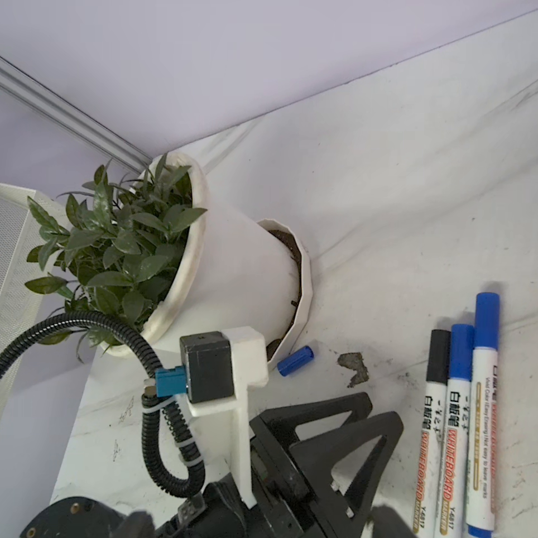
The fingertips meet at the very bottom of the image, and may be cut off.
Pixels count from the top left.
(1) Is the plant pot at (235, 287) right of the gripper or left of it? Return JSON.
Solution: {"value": "left"}
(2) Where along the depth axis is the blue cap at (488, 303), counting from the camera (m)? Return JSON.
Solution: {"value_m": 0.241}
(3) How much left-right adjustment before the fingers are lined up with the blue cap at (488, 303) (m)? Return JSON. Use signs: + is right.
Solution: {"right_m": 0.151}
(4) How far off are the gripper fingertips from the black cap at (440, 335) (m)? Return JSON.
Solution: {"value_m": 0.209}
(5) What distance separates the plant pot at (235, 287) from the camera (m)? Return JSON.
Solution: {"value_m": 0.303}
